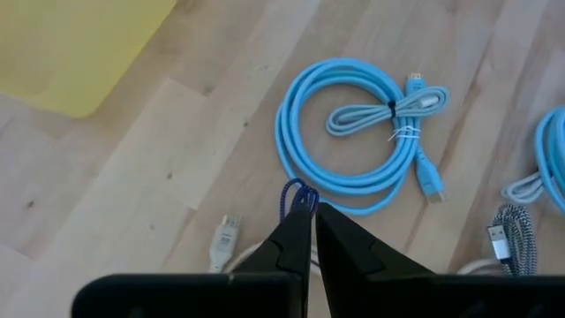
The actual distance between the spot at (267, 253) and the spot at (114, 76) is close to 0.27 m.
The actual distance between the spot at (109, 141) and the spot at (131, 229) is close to 0.08 m.
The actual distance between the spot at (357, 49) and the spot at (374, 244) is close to 0.27 m.
